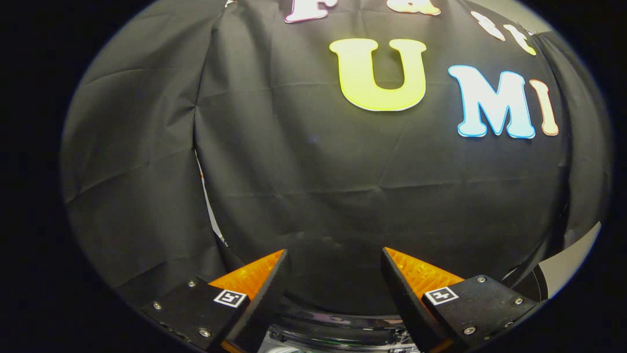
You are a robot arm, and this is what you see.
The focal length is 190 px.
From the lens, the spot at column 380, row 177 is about 56.1 centimeters away.
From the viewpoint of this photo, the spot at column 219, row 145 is 54.8 centimeters away.
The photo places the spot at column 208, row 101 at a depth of 51.9 centimeters.
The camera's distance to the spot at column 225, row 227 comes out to 60.6 centimeters.
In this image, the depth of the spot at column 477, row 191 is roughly 47.7 centimeters.
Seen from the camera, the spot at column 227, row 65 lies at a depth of 50.5 centimeters.
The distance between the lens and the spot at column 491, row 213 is 46.3 centimeters.
